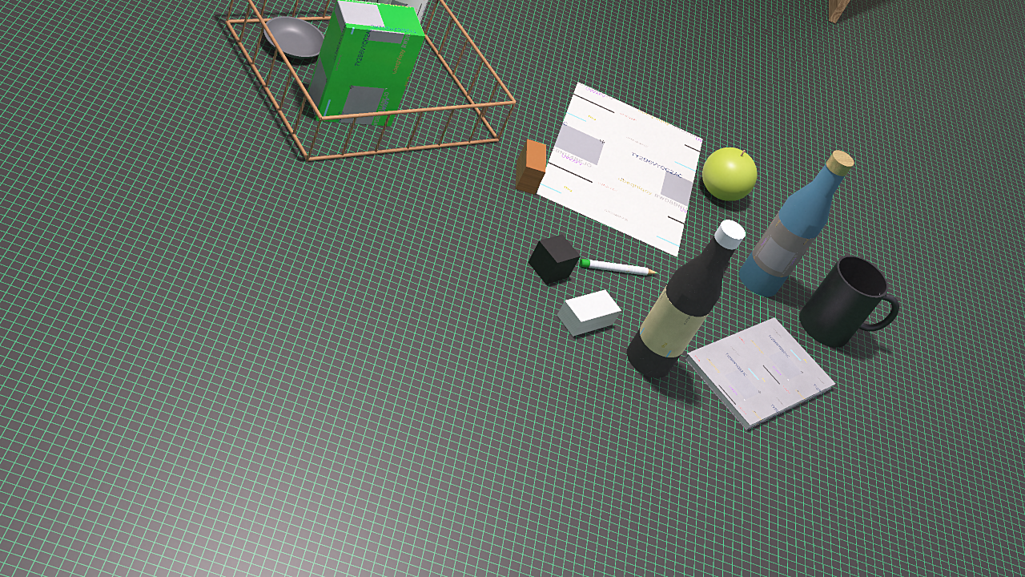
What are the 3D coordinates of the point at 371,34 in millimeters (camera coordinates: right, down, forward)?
(-176, -317, 1653)

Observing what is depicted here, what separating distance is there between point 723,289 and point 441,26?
58.8cm

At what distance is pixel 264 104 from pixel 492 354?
0.464 m

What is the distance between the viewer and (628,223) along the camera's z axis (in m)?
1.821

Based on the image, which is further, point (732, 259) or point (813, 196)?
point (732, 259)

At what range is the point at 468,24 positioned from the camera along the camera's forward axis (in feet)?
6.621

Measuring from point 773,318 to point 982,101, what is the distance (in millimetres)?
934

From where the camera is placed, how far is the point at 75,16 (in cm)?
170.9

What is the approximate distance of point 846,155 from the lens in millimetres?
1692

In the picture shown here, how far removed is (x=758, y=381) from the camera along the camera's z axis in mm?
1676

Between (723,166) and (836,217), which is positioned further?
(836,217)

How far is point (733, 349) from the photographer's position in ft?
5.579

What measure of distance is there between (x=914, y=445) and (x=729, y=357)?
27.0 cm

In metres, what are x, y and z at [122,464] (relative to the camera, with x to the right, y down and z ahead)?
(-0.376, 0.170, 1.281)

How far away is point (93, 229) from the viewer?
1.472 metres

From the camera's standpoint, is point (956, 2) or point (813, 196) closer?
point (813, 196)

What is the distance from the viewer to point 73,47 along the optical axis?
166.6 centimetres

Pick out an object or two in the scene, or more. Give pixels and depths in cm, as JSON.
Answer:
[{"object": "book", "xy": [759, 373], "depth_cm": 168.7}, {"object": "block", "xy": [531, 167], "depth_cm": 175.9}]
